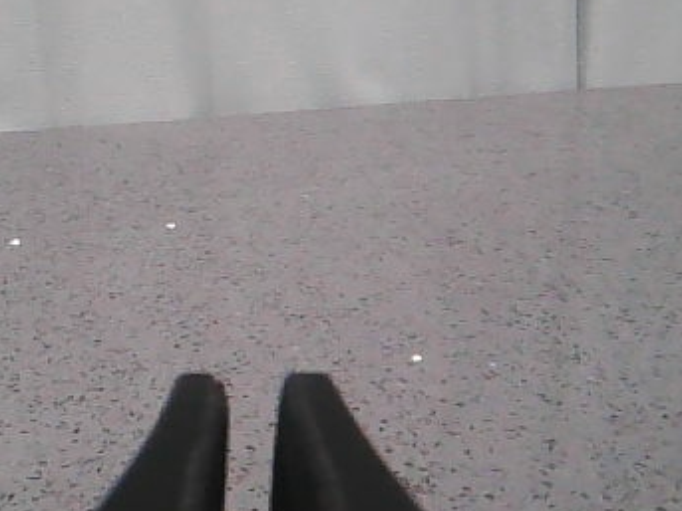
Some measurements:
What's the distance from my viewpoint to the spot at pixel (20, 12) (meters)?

0.564 meters

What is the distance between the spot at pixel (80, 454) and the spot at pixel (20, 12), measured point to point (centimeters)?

35.5 centimeters

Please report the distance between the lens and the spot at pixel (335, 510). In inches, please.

3.4 inches

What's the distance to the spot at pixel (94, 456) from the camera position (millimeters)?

296 millimeters

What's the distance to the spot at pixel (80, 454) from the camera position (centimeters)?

29.6 centimeters

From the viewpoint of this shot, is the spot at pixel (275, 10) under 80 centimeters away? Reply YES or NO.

YES

